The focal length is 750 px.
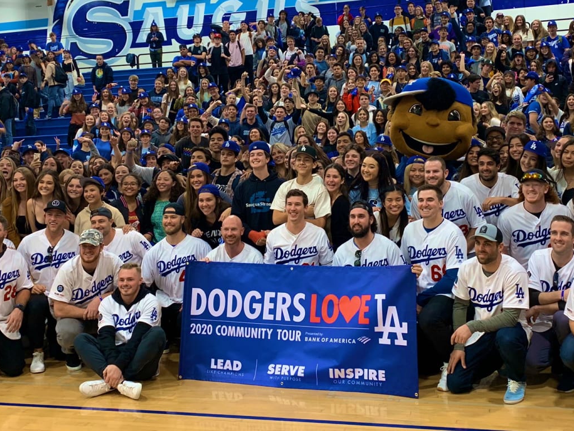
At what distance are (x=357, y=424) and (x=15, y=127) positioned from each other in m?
14.8

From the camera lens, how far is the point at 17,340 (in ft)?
20.7

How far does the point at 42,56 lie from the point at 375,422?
16.2 m

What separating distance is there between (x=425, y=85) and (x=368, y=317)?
2.90 meters

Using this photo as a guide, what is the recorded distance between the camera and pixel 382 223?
20.7 feet

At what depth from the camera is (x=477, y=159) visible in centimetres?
703

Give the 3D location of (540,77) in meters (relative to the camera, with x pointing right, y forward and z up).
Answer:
(4.04, 11.81, 2.21)

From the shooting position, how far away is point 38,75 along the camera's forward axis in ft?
60.5

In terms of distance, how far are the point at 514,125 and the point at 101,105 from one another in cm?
998

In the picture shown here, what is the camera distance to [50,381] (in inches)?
238

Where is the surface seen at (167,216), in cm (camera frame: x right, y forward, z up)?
(-101, 651, -1)

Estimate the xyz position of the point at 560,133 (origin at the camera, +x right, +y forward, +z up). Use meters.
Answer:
(3.44, 9.27, 1.03)

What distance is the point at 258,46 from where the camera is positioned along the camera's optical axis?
53.8 feet

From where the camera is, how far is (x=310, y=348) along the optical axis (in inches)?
218

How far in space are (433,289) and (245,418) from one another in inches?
67.4

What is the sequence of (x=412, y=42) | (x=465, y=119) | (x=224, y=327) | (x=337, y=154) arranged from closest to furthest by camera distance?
(x=224, y=327)
(x=465, y=119)
(x=337, y=154)
(x=412, y=42)

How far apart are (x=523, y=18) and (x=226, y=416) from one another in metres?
12.1

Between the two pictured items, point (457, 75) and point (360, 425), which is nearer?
point (360, 425)

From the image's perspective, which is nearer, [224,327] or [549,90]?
[224,327]

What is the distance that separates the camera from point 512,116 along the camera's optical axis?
813 centimetres

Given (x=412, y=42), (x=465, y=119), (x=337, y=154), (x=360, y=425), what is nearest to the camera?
(x=360, y=425)

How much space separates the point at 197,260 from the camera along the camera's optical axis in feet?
20.8
